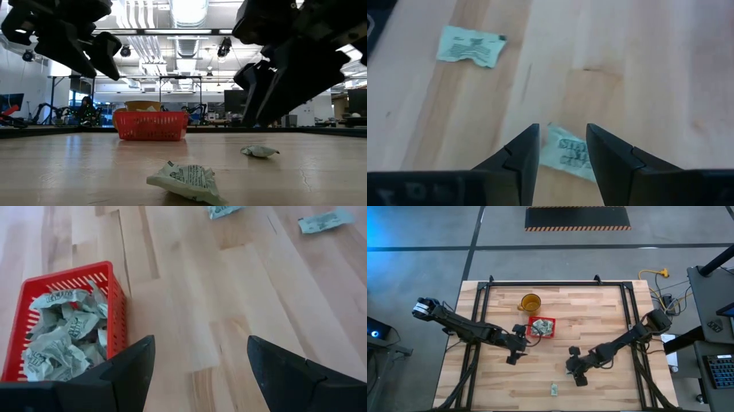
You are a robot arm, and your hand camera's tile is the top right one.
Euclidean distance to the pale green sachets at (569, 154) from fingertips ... 2.4 cm
